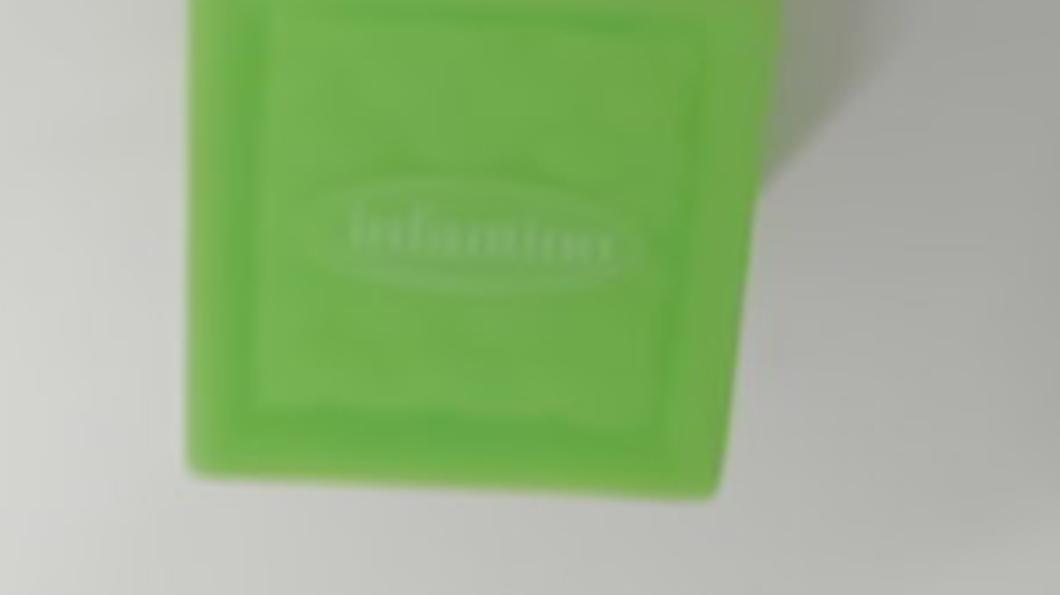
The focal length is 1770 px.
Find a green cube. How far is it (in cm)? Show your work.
Pixel: (481, 78)
Edges: (195, 156), (757, 183)
Apparent size = √((757 - 195)² + (183 - 156)²) = 563 px
Physical size ≈ 5.3 cm
Distance = focal length × physical size / apparent size = 1770 × 5.3 / 563 = 16.7 cm
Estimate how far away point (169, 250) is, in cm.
22.3
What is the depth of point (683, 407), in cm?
17.5
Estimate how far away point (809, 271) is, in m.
0.223
